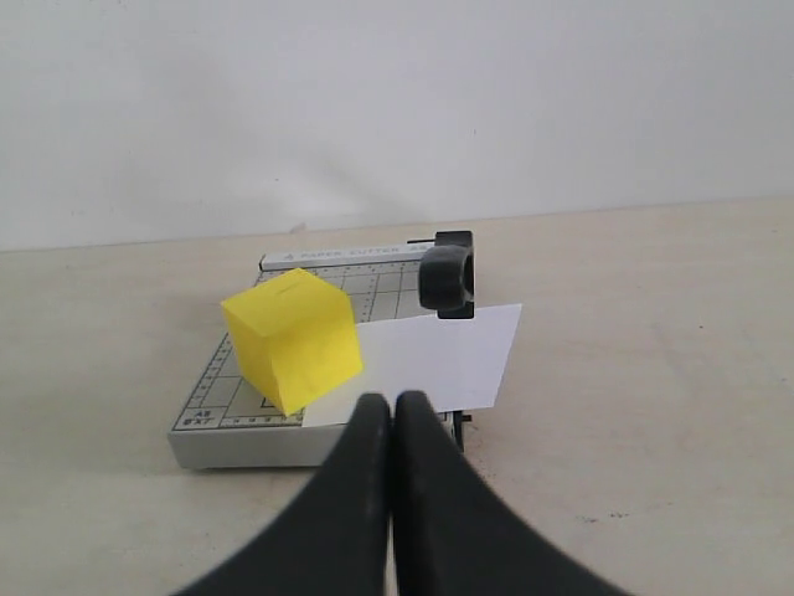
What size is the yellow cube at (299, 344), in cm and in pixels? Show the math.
Actual size ≈ 8.4 cm
Endpoints: (270, 279), (322, 395)
Size in pixels = √((322 - 270)² + (395 - 279)²) = 127 px
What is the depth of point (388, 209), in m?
0.70
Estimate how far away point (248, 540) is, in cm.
35.3
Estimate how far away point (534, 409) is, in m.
0.41
